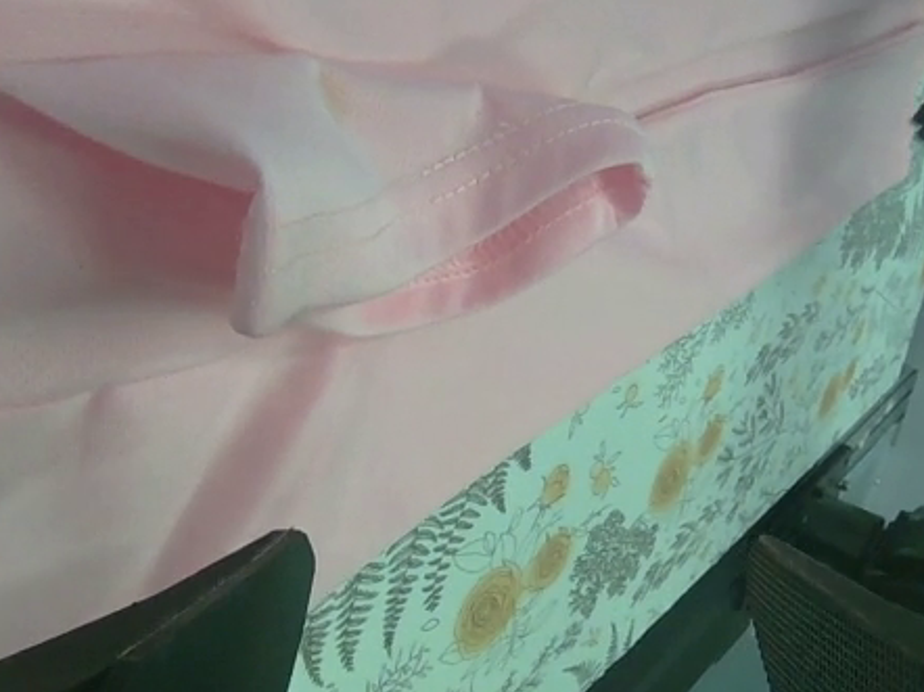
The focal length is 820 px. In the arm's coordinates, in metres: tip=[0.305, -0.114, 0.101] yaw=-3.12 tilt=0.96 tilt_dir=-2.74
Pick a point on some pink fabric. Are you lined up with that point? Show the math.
Pink fabric: pixel (143, 389)
Where the gripper would land if it went straight down: (228, 403)
Offset right in the image ≈ -0.019 m
Offset up in the image ≈ 0.011 m
Image right, in the arm's axes = (cos(yaw), sin(yaw)) = (cos(-3.12), sin(-3.12)) = (-1.000, -0.022)
Image up, in the arm's axes = (-sin(yaw), cos(yaw)) = (0.022, -1.000)
Move = offset right · image right + offset up · image up = -0.019 · (-1.000, -0.022) + 0.011 · (0.022, -1.000) = (0.019, -0.011) m
New position = tip + move = (0.305, -0.114) + (0.019, -0.011) = (0.324, -0.125) m
Distance to move = √(0.019² + (-0.011)²) = 0.022 m
Lined up (within 0.02 m)? 0.022 ≥ 0.02, so no
